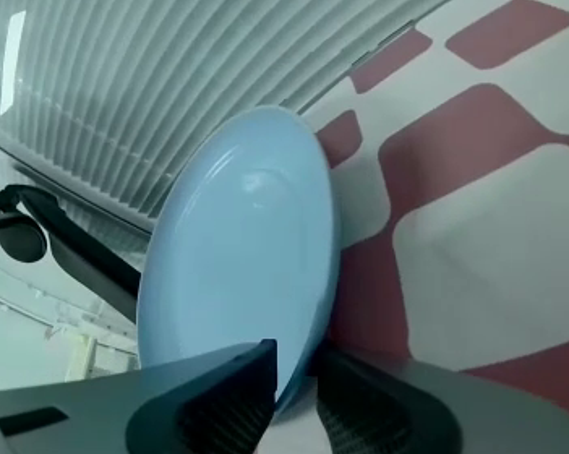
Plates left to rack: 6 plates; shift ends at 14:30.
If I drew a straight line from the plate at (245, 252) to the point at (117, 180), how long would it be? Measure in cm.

Just about 41.2 centimeters.

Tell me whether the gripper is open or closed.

Closed on the plate's rim

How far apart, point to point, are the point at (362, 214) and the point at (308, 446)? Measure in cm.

That's roughly 12.5 centimeters.

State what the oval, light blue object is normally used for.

Serving or holding food

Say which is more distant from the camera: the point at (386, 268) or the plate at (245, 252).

The plate at (245, 252) is further away.

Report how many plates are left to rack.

6 plates

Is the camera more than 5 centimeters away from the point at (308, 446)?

Yes.

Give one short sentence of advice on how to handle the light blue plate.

Grip it firmly by the rim and set it down gently so it doesn't slip or chip.

